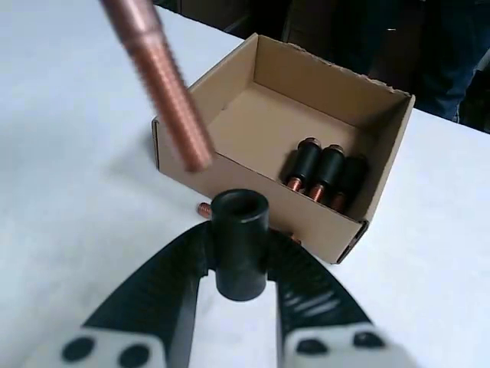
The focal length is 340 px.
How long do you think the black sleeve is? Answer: 1.6 inches
